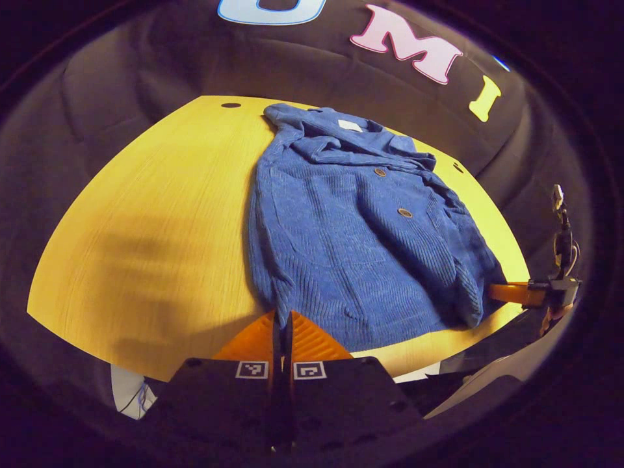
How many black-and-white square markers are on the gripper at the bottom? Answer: Two
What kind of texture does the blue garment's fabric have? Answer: Ribbed
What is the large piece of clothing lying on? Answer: A wooden table
How much distance separates the camera from the spot at [405, 179] in mm? Answer in a sentence. Answer: The estimated depth of the spot at [405, 179] from the camera is 352 millimetres.
what's the real distance the spot at [370, 307] to the yellow wooden bench near [151, 234]
I need it in mm. Answer in a sentence. Answer: The direct distance between the spot at [370, 307] and the yellow wooden bench near [151, 234] works out to 237 millimetres.
